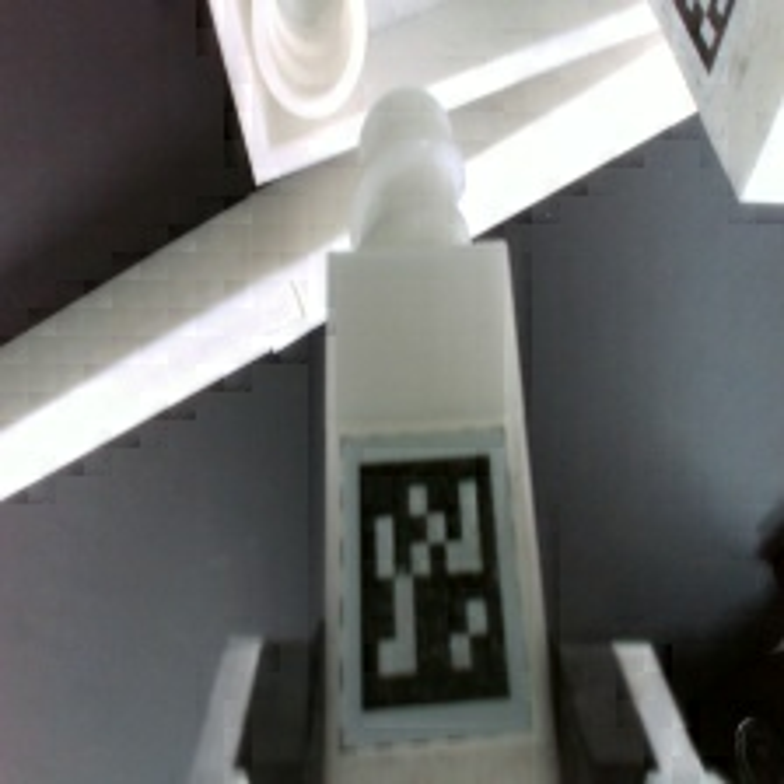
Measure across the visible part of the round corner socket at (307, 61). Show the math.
Actual size ≈ 3.1 cm
Edges: (257, 61), (362, 61)
Apparent size = 362 − 257 = 105 px
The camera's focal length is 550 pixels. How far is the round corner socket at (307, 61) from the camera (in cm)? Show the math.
Depth = focal length × actual size / apparent size = 550 × 3.1 / 105 = 16.2 cm
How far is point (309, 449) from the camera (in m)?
0.294
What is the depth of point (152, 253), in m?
0.225
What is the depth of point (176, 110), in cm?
20.0
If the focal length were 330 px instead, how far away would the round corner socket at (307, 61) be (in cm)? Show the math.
Depth = focal length × actual size / apparent size = 330 × 3.1 / 105 = 9.7 cm
